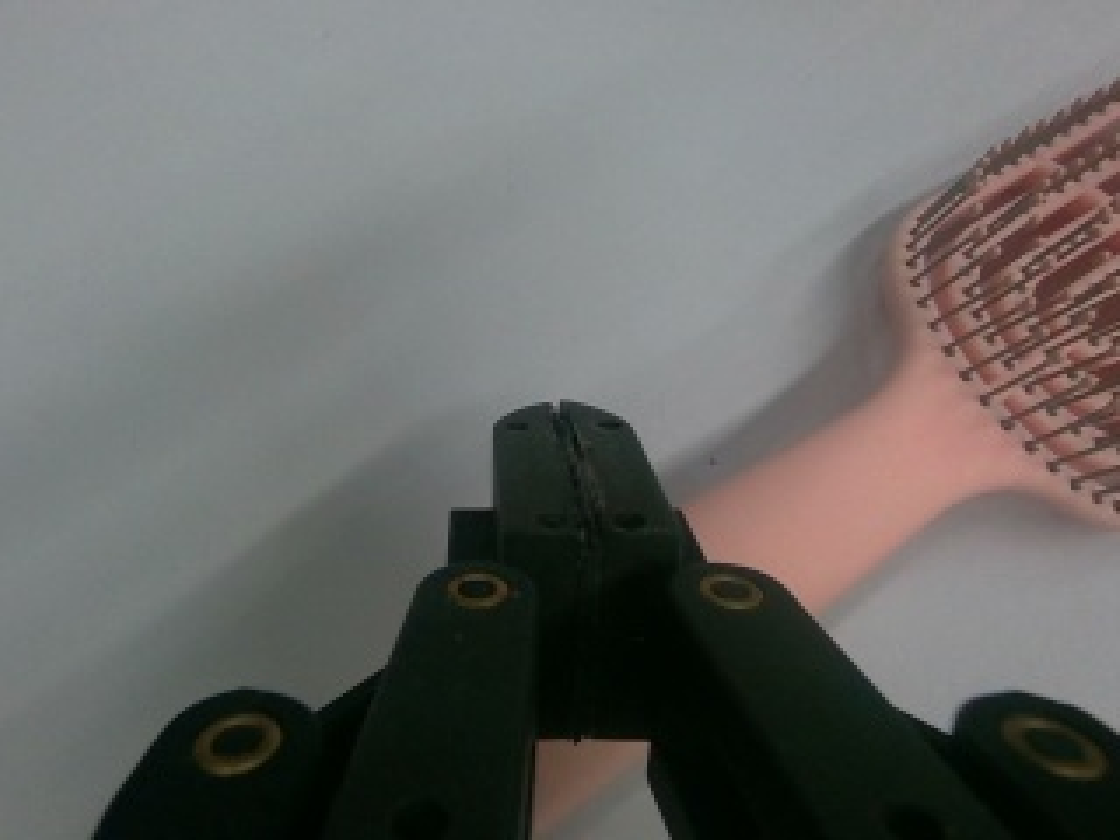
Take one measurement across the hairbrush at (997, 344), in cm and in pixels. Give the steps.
Real size ≈ 6.8 cm
Endpoints: (922, 204), (1092, 518)
Size in pixels = sqrt((1092 - 922)^2 + (518 - 204)^2) = 357 px
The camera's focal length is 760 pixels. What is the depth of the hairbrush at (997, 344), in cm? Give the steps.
Distance = focal length * real size / size in pixels = 760 * 6.8 / 357 = 14.5 cm
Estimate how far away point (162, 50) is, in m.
0.164
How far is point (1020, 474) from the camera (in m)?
0.138
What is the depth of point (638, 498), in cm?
8.4
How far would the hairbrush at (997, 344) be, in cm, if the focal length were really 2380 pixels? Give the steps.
Distance = focal length * real size / size in pixels = 2380 * 6.8 / 357 = 45.3 cm
